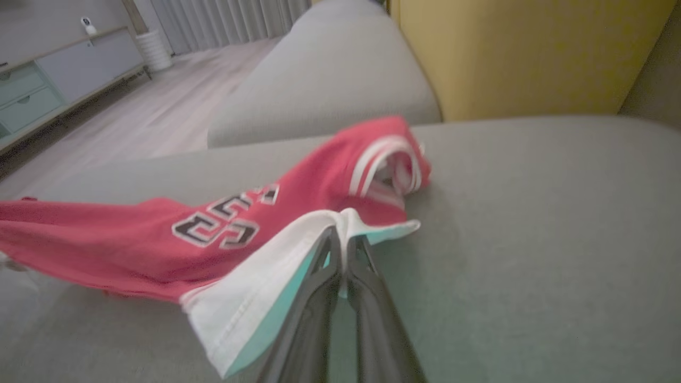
**Question:** pixel column 548, row 285 or pixel column 116, row 20 nearer to camera
**Answer:** Pixel column 548, row 285

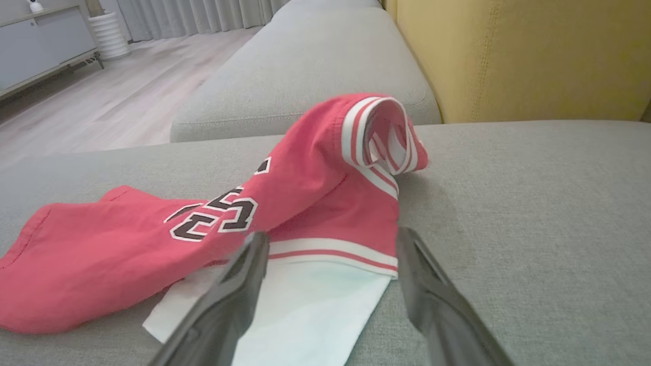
**Question:** pixel column 277, row 215 or pixel column 186, row 50 nearer to camera
**Answer:** Pixel column 277, row 215

